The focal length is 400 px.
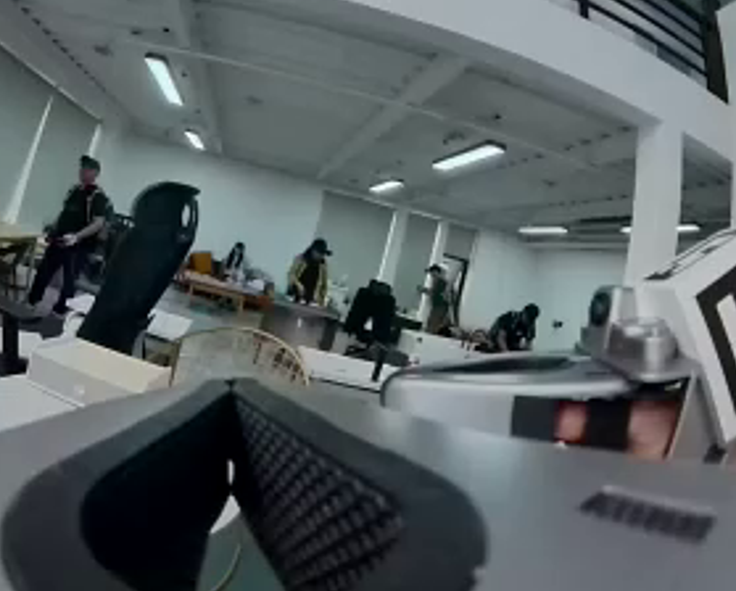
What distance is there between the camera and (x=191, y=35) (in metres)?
2.34

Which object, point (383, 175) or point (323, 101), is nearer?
point (323, 101)

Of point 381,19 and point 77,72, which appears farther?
point 77,72

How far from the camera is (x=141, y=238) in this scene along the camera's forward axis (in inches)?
39.38

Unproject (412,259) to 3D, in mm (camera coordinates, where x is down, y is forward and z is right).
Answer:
(-457, 5464, 596)

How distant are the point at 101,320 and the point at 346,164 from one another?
4357 mm

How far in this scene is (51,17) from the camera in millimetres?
2279

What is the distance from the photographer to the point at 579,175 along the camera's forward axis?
4.58 metres

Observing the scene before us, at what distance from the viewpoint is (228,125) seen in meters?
4.35

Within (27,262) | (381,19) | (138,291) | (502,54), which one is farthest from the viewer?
(27,262)

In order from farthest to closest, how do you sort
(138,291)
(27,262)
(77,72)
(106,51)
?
1. (77,72)
2. (27,262)
3. (106,51)
4. (138,291)

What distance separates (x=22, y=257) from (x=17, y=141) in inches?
58.13

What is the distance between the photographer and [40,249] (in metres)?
3.39

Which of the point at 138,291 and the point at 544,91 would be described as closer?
the point at 138,291

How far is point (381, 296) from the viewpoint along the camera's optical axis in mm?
5244

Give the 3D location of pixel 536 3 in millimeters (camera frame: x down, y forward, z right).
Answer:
(-1632, 2049, 1143)

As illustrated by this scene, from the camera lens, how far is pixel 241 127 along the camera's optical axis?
14.377ft

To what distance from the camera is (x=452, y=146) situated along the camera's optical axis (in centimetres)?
441.7

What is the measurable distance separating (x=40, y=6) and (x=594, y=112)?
4948 mm

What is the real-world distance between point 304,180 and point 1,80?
12.321ft

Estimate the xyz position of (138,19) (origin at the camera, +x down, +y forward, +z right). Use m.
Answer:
(-2.249, 2.361, -1.783)

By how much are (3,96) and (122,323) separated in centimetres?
368.3

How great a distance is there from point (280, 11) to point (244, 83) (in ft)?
5.00
